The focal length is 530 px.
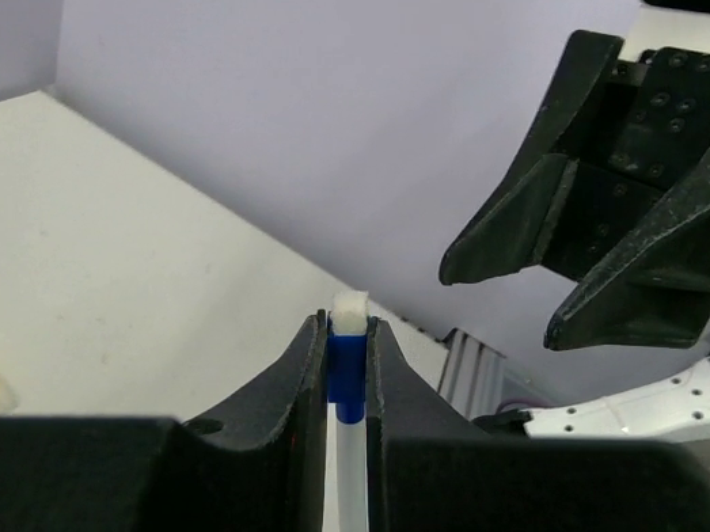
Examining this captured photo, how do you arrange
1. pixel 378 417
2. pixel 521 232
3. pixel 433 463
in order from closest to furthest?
pixel 433 463, pixel 378 417, pixel 521 232

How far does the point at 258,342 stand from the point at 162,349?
11.0 cm

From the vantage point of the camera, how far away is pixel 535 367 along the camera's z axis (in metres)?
0.803

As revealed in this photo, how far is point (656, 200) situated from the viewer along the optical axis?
20.3 centimetres

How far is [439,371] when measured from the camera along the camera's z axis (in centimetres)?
74.3

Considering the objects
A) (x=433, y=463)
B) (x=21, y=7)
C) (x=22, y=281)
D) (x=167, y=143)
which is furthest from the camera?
(x=167, y=143)

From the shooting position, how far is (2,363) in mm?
485

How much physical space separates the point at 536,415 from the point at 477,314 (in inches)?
12.07

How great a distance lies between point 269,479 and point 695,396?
509 millimetres

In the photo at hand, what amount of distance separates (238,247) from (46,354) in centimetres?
28.0

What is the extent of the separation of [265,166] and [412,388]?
2.311 ft

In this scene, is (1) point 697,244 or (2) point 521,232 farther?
(2) point 521,232

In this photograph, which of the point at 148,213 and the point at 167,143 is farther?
the point at 167,143

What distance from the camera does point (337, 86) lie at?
2.212 feet

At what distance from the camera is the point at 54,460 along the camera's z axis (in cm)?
3.4

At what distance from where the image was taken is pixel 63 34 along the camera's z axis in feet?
2.475

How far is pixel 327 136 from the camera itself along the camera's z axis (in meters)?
0.713

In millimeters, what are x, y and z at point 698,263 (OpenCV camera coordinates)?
(119, -1, 179)

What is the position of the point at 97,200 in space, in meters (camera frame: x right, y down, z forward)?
(-0.322, -0.082, 0.672)

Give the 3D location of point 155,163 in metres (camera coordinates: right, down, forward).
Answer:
(-0.287, -0.148, 0.773)

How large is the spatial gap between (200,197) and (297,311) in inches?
8.91

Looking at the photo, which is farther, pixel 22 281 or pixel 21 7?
pixel 21 7

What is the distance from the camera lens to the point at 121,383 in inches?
20.52
